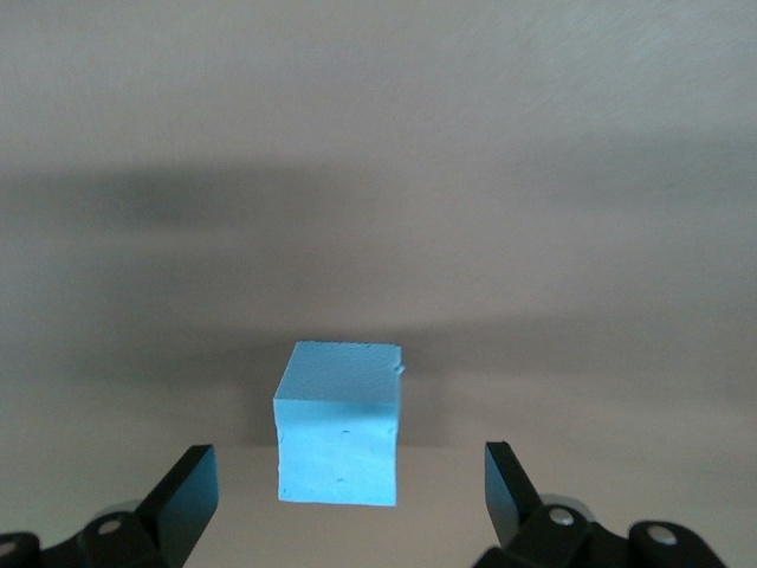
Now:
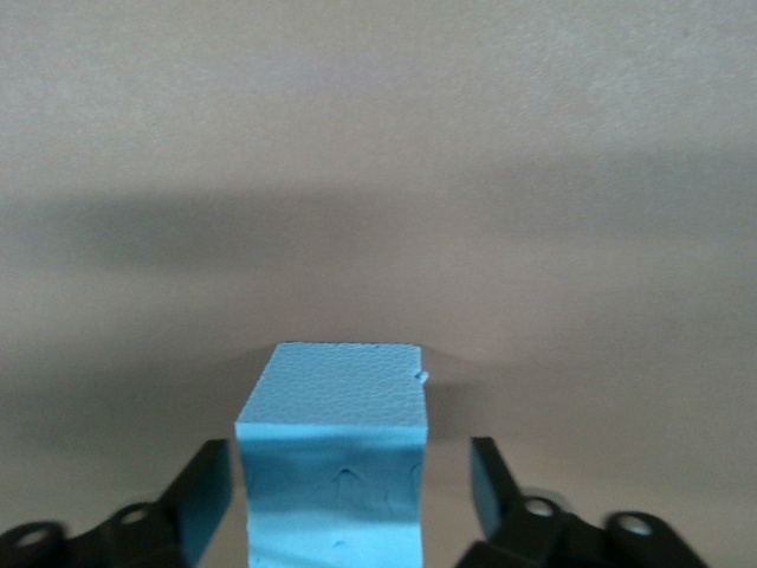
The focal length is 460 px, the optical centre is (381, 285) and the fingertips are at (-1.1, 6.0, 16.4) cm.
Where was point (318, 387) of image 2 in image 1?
[327, 375]
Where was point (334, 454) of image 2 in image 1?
[338, 421]
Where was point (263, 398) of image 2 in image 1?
[290, 382]
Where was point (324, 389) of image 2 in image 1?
[331, 377]
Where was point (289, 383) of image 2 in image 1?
[306, 372]
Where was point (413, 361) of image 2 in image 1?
[394, 357]
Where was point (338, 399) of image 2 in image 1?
[341, 384]
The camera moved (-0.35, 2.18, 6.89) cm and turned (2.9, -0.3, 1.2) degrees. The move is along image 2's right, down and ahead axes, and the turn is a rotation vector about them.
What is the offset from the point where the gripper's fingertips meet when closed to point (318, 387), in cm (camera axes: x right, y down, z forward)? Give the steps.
Match in image 1: (327, 375)
Lens distortion: small, but the parallax is too slight for a reliable depth
Estimated depth ≈ 15.6 cm
Right of the camera = (x − centre x) × depth / focal length = (318 − 381) × 15.6 / 460 = -2.1 cm
Down from the camera = (y − centre y) × depth / focal length = (387 − 285) × 15.6 / 460 = 3.5 cm
Offset = (right, down, depth) − fingertips = (-2.1, 3.5, 15.6) − (-1.1, 6.0, 16.4) = (-1.0, -2.5, -0.8) cm
Between the fingers? no
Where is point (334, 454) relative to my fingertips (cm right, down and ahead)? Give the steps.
Match in image 1: (338, 421)
Lens distortion: small
Without the rotation = (338, 421) rotated by (-2.9, 0.3, -1.2) degrees = (343, 448)
Disparity in x = 343 − 334 = 9 px, too small to triangulate
Estimated depth ≈ 13.5 cm
Right of the camera = (x − centre x) × depth / focal length = (334 − 381) × 13.5 / 460 = -1.4 cm
Down from the camera = (y − centre y) × depth / focal length = (454 − 285) × 13.5 / 460 = 5.0 cm
Offset = (right, down, depth) − fingertips = (-1.4, 5.0, 13.5) − (-1.1, 6.0, 16.4) = (-0.3, -1.0, -2.9) cm
Between the fingers? maybe
